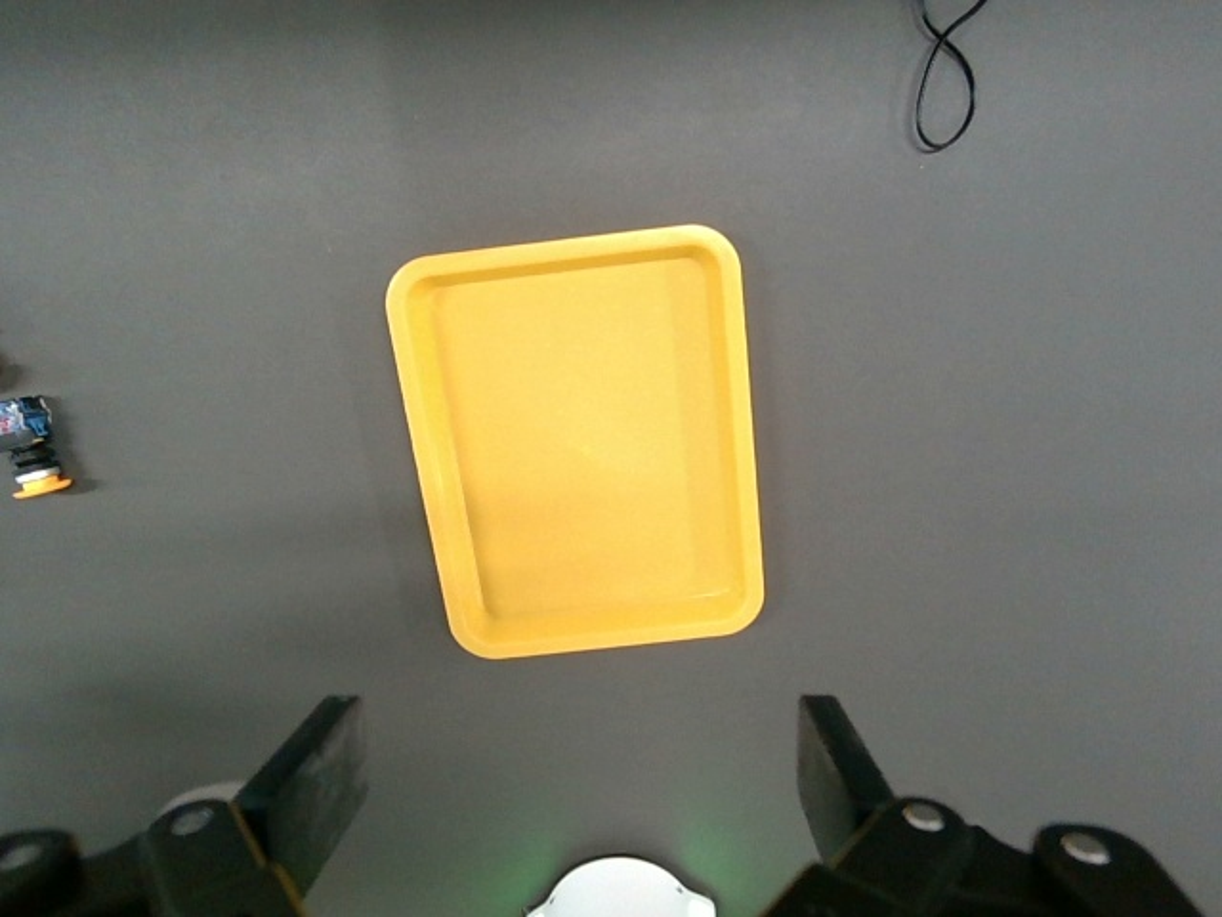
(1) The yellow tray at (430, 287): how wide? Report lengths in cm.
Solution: 26.8 cm
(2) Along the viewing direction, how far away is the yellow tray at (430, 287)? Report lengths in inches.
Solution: 22.2 in
